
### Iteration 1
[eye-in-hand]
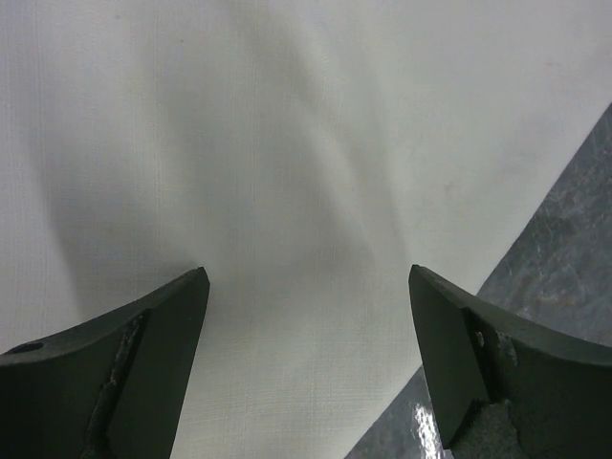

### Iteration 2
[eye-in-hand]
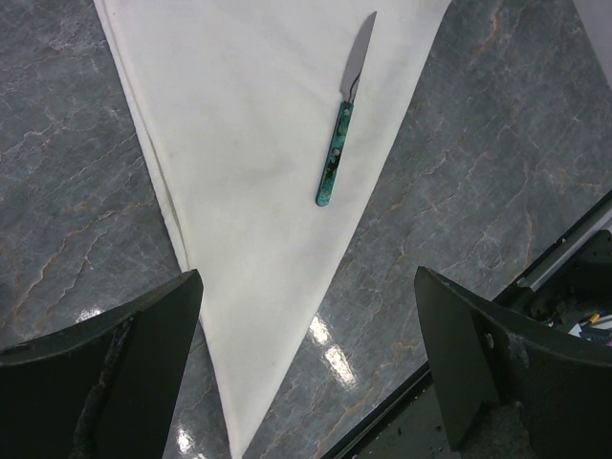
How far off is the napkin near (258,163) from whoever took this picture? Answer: 0.358 m
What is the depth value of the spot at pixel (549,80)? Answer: 0.529 m
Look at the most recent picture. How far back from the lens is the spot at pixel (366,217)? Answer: 0.400 m
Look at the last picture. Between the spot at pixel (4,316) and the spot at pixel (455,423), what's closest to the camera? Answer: the spot at pixel (455,423)
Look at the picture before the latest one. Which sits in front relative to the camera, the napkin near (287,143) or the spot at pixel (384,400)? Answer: the napkin near (287,143)
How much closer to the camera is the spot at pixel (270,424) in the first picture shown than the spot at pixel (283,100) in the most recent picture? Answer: 0.202 m
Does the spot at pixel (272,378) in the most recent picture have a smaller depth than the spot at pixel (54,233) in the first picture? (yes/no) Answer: no
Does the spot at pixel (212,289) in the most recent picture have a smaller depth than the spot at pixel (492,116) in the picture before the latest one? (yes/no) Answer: no
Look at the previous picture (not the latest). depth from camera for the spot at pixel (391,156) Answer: 0.185 m
